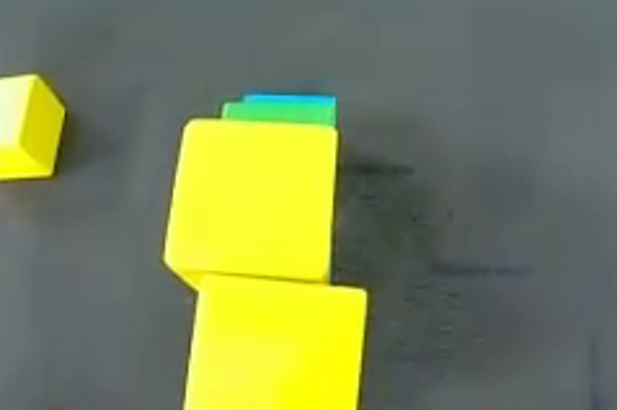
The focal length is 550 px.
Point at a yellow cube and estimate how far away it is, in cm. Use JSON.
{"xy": [274, 370], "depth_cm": 9.1}
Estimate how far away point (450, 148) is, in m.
0.199
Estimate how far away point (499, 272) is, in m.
0.191
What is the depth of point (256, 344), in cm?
9.2
